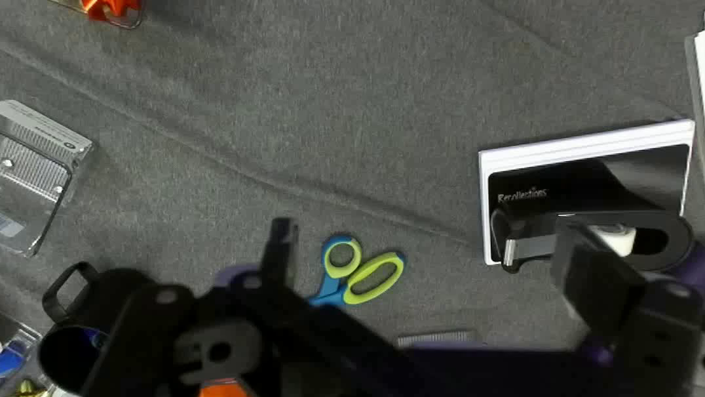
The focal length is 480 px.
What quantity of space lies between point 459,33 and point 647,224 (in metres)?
0.232

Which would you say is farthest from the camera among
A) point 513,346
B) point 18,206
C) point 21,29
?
point 513,346

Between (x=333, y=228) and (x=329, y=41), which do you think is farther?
(x=333, y=228)

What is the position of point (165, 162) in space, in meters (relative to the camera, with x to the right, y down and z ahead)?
(-0.186, -0.036, 0.472)

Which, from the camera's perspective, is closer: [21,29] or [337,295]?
[21,29]

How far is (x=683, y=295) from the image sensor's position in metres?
0.115

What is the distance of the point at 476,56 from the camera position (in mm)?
438

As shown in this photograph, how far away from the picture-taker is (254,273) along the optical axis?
0.117 metres

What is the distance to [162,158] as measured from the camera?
1.543 ft

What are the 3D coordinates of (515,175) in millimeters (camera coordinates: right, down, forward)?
(159, -23, 474)

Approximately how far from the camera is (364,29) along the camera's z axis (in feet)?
1.396

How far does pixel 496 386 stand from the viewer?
0.087 meters

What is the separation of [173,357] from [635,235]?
0.452 meters

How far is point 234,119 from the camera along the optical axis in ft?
1.496

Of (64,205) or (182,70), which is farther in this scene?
(64,205)

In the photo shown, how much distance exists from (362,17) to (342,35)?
0.023 m

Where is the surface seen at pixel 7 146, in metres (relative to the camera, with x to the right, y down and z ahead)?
(-0.331, -0.050, 0.453)

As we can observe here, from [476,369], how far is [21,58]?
1.608 feet

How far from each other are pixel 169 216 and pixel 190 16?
0.202 metres

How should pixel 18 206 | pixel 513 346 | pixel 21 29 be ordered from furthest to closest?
pixel 513 346 → pixel 18 206 → pixel 21 29

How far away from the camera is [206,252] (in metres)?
0.518

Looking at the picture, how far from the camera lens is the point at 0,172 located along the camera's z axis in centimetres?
46.6

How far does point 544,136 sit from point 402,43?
16.7 cm
